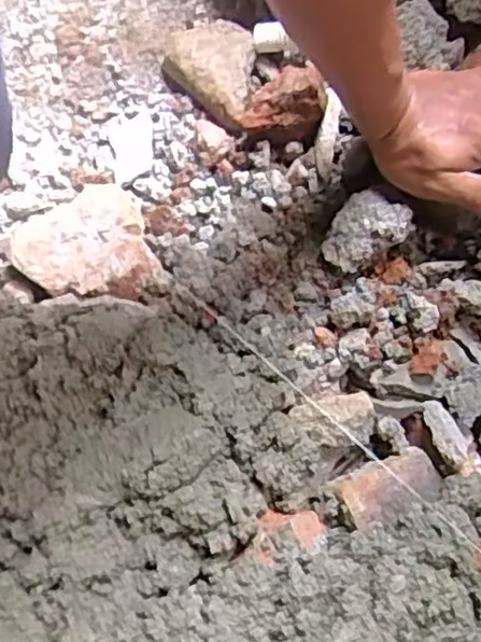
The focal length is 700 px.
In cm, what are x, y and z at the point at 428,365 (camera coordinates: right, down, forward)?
(13.0, 3.2, 46.6)

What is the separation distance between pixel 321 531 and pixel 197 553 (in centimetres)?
7.8

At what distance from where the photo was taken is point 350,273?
506mm

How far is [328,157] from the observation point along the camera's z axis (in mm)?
537

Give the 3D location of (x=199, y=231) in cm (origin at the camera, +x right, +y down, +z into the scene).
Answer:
(-2.8, -6.6, 54.4)

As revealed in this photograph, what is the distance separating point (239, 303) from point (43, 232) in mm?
149

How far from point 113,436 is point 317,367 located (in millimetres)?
144

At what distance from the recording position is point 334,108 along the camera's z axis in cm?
54.1

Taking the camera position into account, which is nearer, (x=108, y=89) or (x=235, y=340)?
(x=235, y=340)

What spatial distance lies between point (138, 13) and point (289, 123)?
17.7 cm

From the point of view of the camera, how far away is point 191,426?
0.432m

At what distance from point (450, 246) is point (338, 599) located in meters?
0.265

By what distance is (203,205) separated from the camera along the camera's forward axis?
54.9cm

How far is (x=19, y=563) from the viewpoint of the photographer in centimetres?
42.2

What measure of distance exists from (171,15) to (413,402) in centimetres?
37.6

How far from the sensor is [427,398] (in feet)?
1.529

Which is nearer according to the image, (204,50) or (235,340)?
(235,340)

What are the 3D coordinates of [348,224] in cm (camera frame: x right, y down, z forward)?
(7.8, -6.7, 49.6)

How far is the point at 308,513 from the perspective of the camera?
1.433ft

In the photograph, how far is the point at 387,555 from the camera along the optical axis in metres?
0.399
